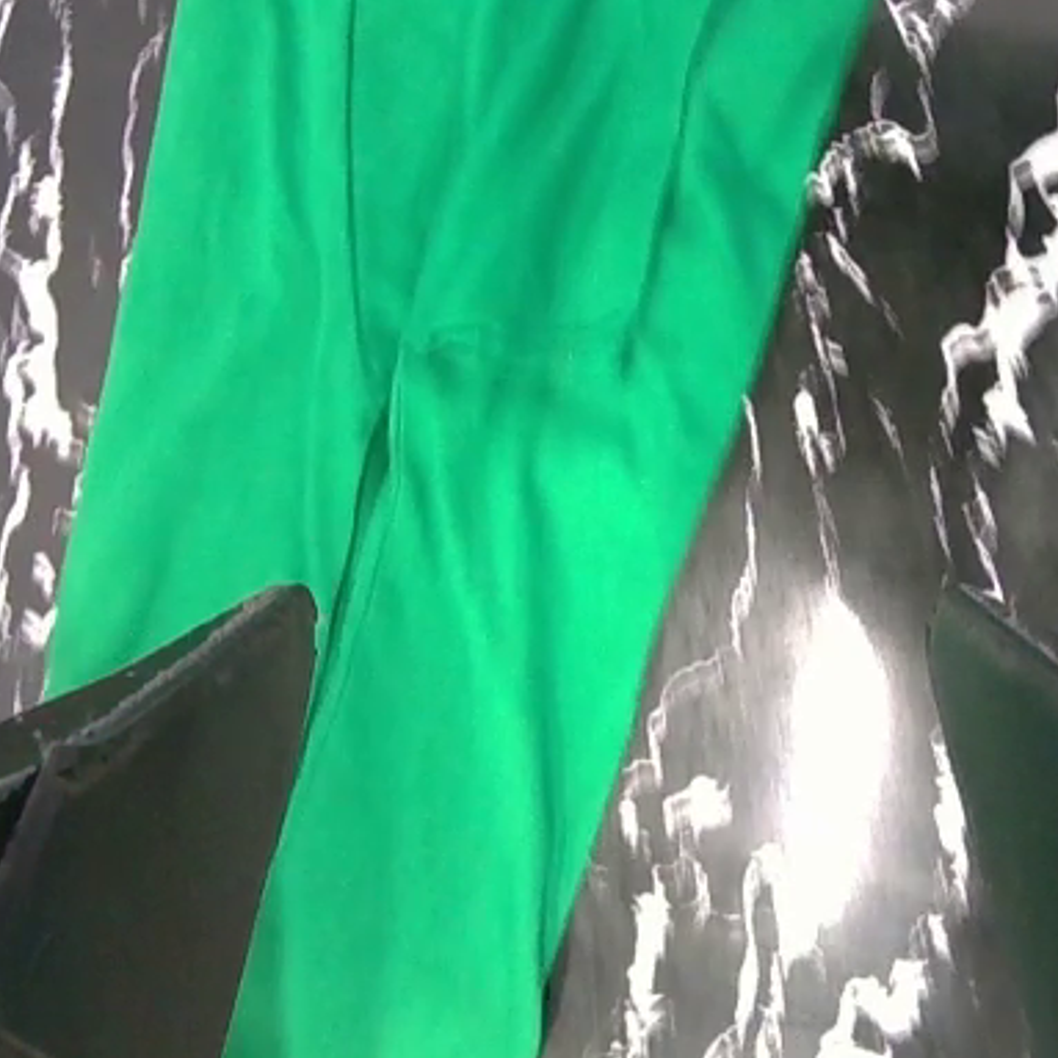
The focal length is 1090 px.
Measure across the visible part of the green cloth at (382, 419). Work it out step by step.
Actual span ≈ 20.5 cm
Edges: (112, 369), (710, 480)
Span in pixels = √((710 − 112)² + (480 − 369)²) = 608 px
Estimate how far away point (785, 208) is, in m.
0.31
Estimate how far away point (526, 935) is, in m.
0.37
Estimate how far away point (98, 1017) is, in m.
0.09
